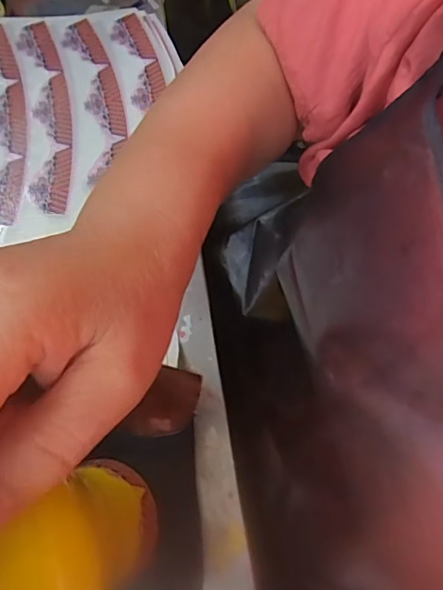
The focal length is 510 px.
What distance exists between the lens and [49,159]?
438 millimetres

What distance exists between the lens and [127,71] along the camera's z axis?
46.2 cm

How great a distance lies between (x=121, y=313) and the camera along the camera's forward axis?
0.167m

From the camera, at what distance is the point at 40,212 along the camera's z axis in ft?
1.369

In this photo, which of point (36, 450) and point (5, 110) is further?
point (5, 110)

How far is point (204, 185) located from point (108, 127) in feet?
0.851

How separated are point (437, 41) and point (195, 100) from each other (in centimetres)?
12.2

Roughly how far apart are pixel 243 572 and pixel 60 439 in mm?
272

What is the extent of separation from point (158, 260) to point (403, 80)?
15.4cm

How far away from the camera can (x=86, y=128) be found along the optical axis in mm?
444

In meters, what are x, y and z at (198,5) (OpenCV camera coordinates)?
(-0.055, -0.673, 1.108)

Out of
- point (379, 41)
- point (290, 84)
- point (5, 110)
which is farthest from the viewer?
point (5, 110)

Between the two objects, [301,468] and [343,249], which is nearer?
[343,249]

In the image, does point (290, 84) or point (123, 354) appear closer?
point (123, 354)

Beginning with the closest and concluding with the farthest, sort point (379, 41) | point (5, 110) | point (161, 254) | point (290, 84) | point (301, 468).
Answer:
point (161, 254)
point (379, 41)
point (290, 84)
point (301, 468)
point (5, 110)

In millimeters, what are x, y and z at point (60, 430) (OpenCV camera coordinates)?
(-47, 39, 155)

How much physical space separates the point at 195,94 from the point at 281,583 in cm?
37.8

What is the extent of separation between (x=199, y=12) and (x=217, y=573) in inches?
44.93

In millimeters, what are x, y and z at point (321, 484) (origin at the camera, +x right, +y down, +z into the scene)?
(72, 136, 390)

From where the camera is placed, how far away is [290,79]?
29.3cm

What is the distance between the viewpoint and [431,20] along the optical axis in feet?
0.687

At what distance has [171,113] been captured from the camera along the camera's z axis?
0.266m

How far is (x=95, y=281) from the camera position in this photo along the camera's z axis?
0.161m
